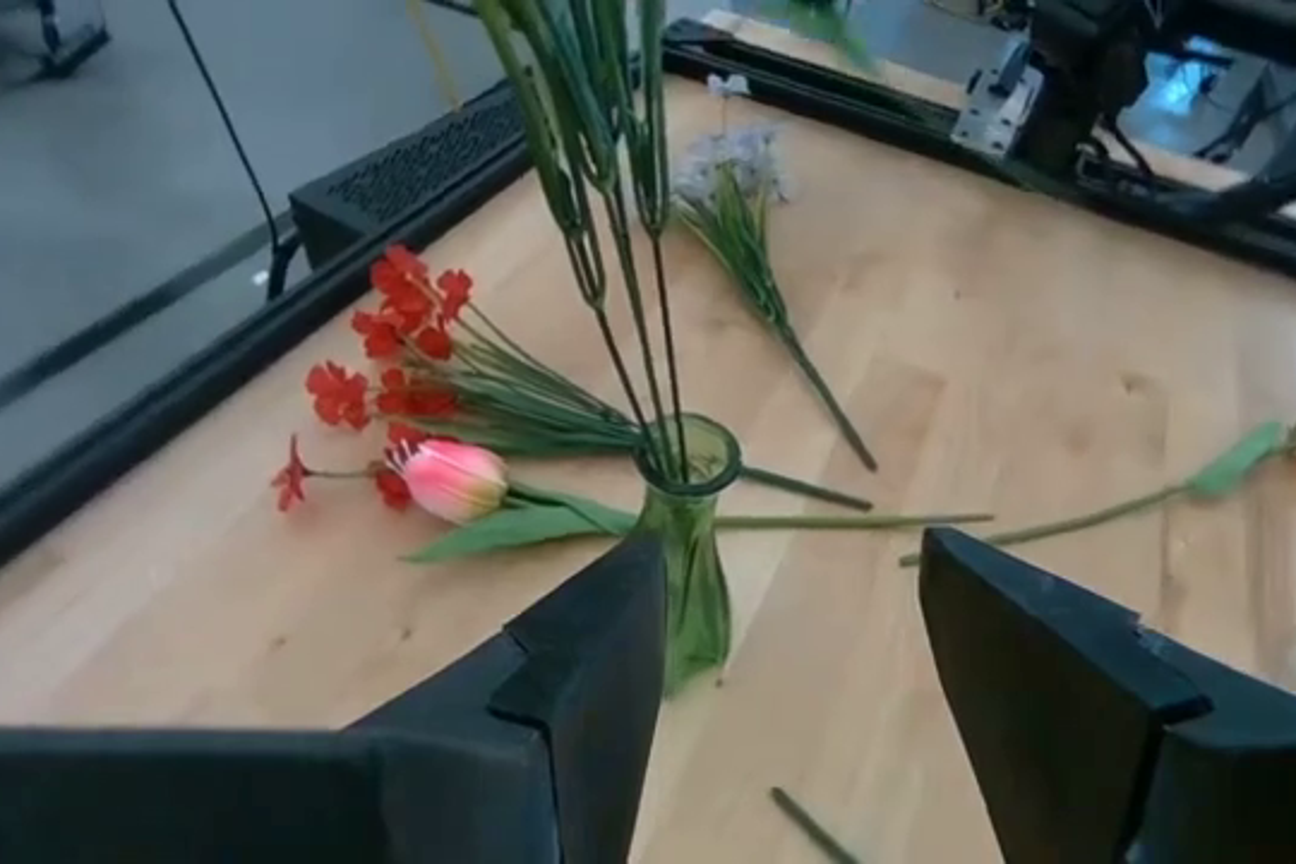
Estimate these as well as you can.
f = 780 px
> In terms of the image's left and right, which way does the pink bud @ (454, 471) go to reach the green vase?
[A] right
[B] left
[A]
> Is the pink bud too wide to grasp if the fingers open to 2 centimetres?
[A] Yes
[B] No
[A]
